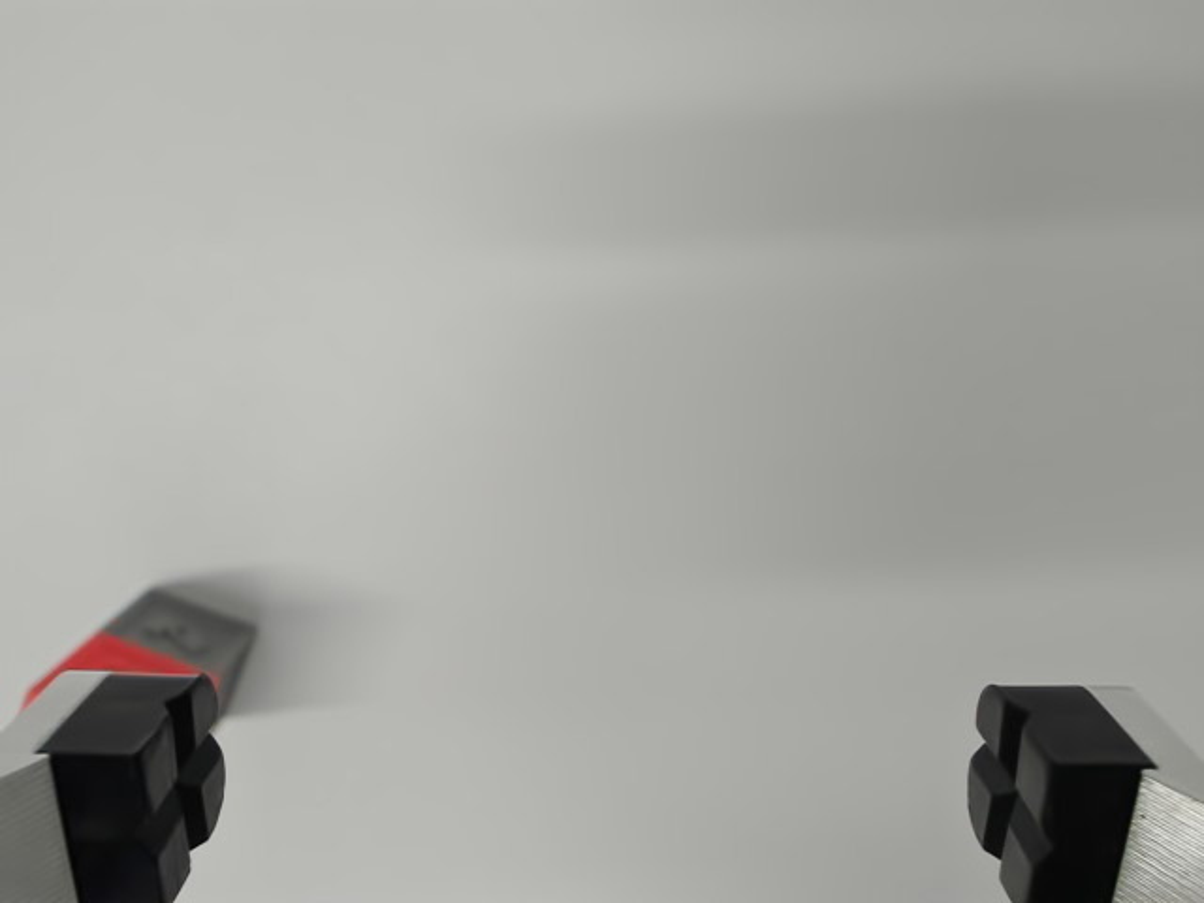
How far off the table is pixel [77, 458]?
approx. 0.0 cm

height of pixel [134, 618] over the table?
approx. 2.8 cm

